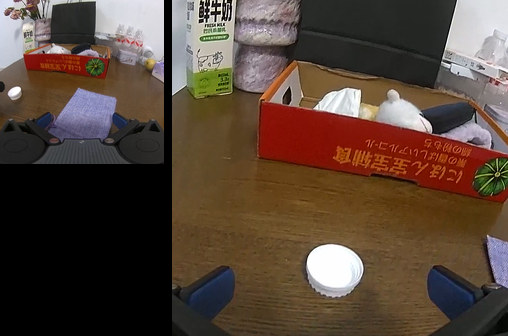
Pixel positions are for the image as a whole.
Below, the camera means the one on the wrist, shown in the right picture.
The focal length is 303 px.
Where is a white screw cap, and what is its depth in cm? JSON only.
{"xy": [335, 270], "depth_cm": 21.0}
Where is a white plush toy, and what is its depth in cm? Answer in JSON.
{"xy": [404, 114], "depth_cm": 30.5}
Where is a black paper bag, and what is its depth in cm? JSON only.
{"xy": [382, 1], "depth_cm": 42.6}
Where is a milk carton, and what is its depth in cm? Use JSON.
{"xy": [210, 33], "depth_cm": 41.7}
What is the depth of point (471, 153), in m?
0.317
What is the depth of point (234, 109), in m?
0.450
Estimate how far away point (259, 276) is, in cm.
21.4
